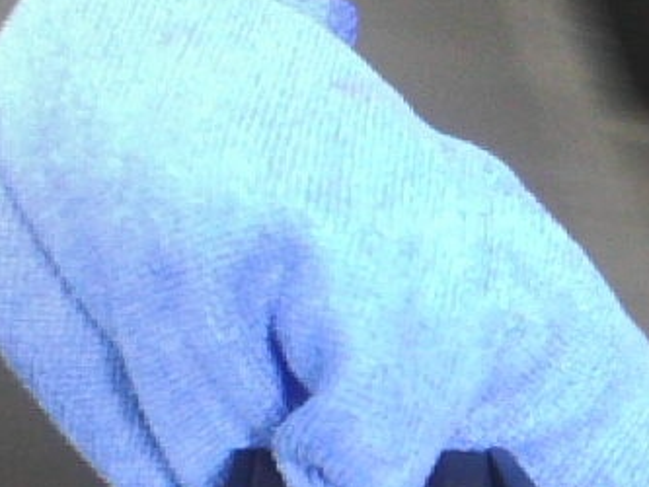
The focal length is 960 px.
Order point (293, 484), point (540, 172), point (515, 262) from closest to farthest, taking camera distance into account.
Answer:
point (293, 484) < point (515, 262) < point (540, 172)

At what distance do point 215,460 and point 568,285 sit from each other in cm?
5.5

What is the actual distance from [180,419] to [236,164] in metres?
0.03

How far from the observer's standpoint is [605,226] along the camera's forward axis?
40.0 cm

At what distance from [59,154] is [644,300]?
0.31 meters

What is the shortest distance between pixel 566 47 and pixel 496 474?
0.38m

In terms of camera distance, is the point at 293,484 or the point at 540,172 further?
the point at 540,172

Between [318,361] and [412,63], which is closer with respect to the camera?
[318,361]

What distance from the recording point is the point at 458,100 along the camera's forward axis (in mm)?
425

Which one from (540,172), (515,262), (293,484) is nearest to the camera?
(293,484)

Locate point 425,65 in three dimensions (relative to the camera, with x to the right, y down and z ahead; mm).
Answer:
(45, -80, 435)

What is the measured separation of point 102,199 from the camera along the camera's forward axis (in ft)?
0.38

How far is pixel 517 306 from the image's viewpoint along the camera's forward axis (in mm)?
123

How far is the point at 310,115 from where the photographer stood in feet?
0.39

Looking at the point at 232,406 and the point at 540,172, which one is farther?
the point at 540,172

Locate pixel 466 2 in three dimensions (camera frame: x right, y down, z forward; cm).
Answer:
(6.7, -11.4, 45.8)

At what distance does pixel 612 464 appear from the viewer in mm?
125

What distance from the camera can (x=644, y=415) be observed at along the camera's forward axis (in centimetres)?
13.2

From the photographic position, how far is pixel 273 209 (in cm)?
11.6

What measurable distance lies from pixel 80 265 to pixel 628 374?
75mm

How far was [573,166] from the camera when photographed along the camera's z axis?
41.4cm

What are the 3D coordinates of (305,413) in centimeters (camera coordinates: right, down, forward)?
(-0.2, 1.9, 10.6)

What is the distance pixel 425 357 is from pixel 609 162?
329 millimetres
